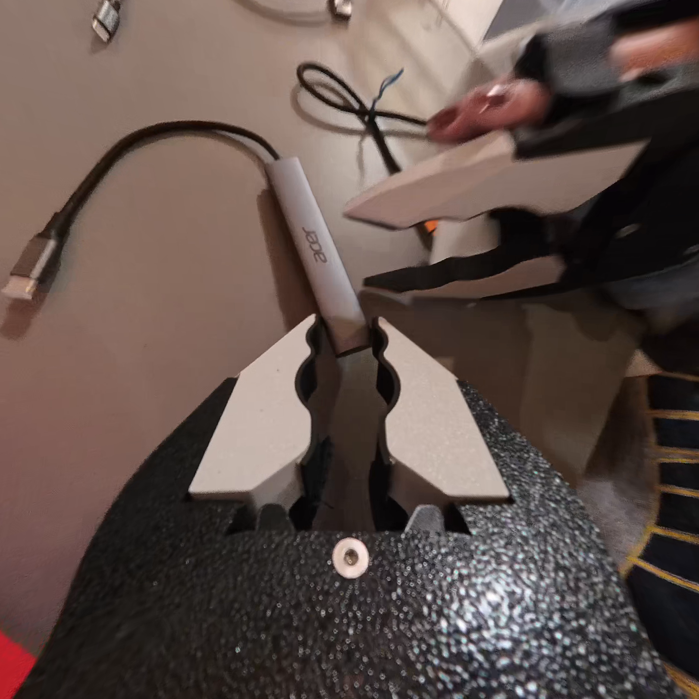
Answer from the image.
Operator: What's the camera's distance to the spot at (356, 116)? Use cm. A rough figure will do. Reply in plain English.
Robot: The estimated depth of the spot at (356, 116) from the camera is 21 cm.
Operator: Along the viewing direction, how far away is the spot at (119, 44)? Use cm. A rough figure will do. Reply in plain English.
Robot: The distance between the lens and the spot at (119, 44) is 18 cm.
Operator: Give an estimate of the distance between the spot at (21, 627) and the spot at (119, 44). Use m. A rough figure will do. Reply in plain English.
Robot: As the crow flies, the spot at (21, 627) to the spot at (119, 44) is 0.30 m.
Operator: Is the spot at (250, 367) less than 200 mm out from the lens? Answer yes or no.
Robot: Yes.
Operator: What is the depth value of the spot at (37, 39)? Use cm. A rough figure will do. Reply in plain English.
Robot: The depth of the spot at (37, 39) is 17 cm.
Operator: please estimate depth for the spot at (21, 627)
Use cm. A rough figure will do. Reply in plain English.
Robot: The distance between the lens and the spot at (21, 627) is 11 cm.
